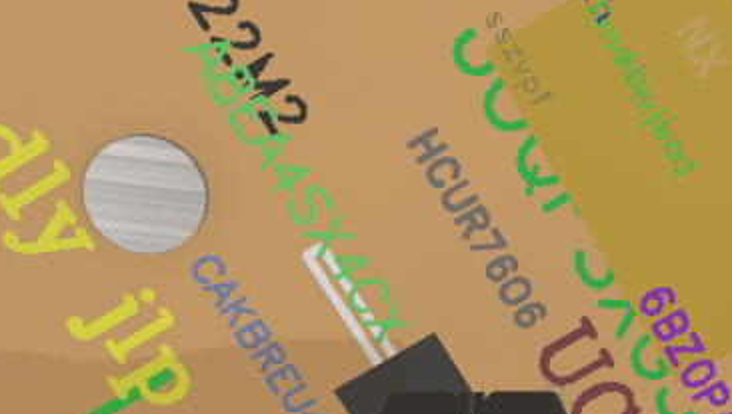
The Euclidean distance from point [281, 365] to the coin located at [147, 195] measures 3.4 cm.
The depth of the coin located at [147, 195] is 14.6 cm.
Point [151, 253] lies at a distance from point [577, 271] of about 6.6 cm.
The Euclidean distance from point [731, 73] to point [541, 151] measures 3.2 cm.
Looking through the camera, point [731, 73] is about 13.7 cm away.
